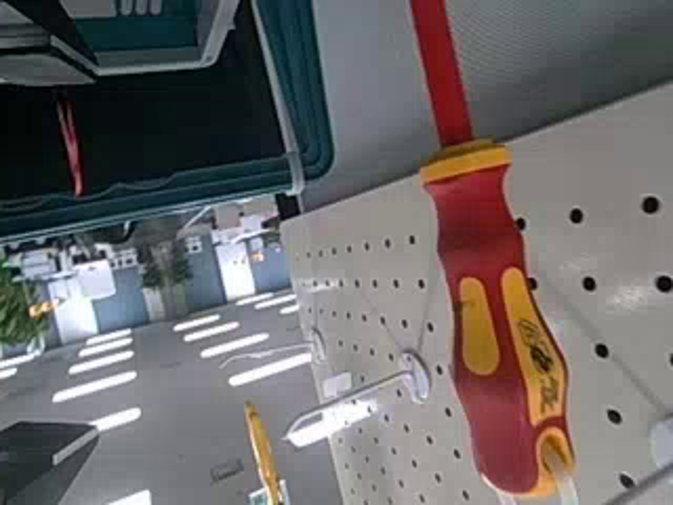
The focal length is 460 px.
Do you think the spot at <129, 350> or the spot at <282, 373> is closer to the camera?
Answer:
the spot at <282, 373>
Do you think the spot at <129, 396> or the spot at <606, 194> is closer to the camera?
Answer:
the spot at <606, 194>
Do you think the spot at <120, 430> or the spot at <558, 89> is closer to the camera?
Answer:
the spot at <558, 89>
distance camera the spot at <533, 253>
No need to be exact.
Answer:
about 0.2 m
